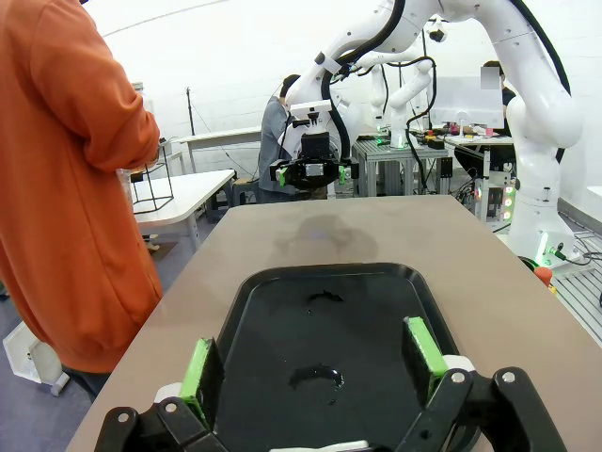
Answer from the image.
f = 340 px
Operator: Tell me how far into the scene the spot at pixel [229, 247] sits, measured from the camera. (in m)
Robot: roughly 0.652 meters
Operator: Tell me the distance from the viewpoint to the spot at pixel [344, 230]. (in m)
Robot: roughly 0.690 meters
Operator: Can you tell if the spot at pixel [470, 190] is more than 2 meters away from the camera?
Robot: yes
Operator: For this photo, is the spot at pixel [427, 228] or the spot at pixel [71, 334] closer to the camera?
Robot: the spot at pixel [71, 334]
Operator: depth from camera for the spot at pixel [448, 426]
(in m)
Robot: roughly 0.076 meters
